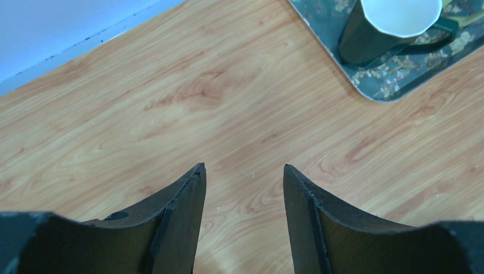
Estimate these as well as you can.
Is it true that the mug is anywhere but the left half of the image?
yes
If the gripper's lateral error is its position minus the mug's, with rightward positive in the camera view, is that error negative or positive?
negative
